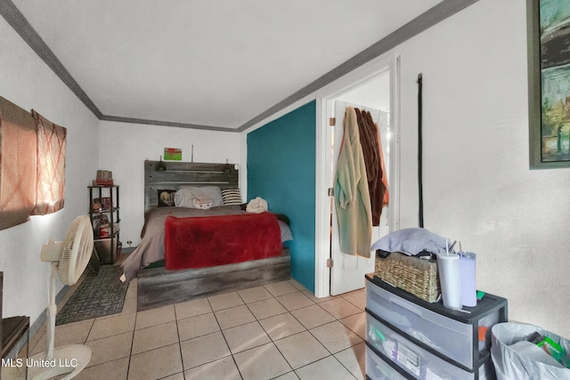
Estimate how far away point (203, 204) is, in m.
3.826
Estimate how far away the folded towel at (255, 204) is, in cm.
347.7
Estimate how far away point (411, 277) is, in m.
1.145
